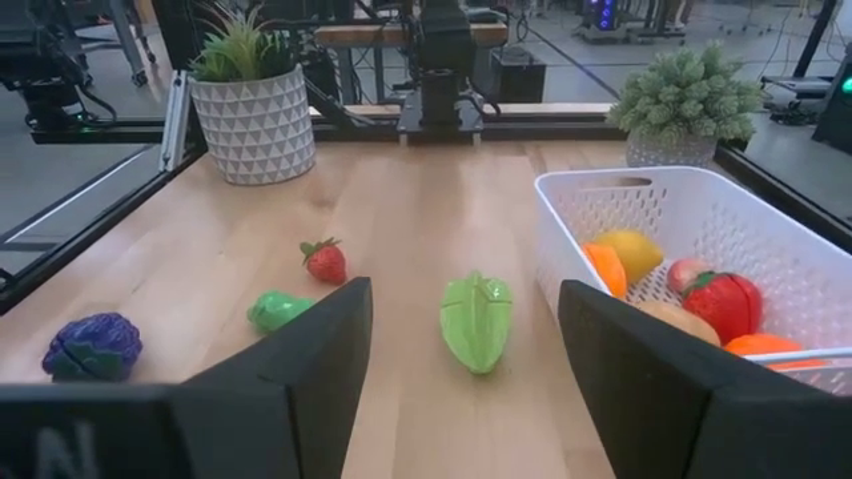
Would lifting the red tomato seen at (723, 300) straight up in the picture leave it on the right side of the image?
Yes
If the red tomato seen at (723, 300) tows the light green toy vegetable seen at (477, 297) behind it, which way is the pair heading in the image, left or right?
Right
If your gaze crosses the photo side to side and lands on the lemon seen at (637, 250) earlier than the light green toy vegetable seen at (477, 297), which edge is it heading toward, left or right?
Left
Which side of the photo is the lemon seen at (637, 250) not on, right or left?
Left
